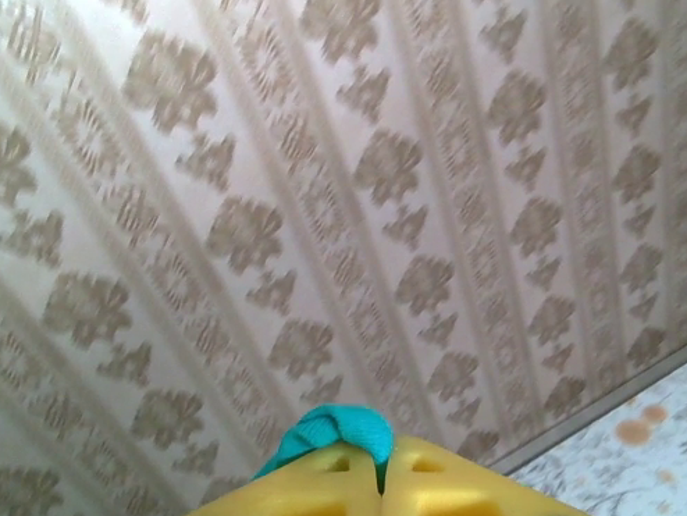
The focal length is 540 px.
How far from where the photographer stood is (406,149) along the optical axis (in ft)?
1.613

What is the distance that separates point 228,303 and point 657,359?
2.029 feet

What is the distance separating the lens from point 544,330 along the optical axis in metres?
0.647

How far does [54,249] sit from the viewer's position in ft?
1.393

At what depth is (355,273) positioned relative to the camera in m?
0.525

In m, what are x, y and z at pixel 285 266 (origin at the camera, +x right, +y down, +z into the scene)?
(-0.052, 0.008, 0.497)

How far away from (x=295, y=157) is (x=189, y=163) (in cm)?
8.5

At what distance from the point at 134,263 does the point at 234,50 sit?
18.7 cm

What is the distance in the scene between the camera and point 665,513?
56.6 centimetres

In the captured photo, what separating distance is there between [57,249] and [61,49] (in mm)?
147

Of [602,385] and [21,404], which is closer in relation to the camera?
[21,404]

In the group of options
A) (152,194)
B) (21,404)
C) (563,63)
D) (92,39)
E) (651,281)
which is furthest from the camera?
(651,281)

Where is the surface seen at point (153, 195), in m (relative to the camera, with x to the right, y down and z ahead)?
(-0.149, -0.049, 0.433)

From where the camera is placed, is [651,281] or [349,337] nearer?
[349,337]

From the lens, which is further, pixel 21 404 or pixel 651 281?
pixel 651 281

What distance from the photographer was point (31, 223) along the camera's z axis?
0.411 m

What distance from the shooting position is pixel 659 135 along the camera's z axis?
0.589 metres

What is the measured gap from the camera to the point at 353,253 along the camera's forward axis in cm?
51.6

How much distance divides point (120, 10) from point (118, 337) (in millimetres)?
258

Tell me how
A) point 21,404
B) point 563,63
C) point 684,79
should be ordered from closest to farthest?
point 21,404
point 563,63
point 684,79

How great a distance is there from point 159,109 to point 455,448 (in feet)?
1.723

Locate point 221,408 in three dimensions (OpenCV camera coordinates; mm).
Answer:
(-119, 147, 534)

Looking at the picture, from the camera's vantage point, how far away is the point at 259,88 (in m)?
0.428
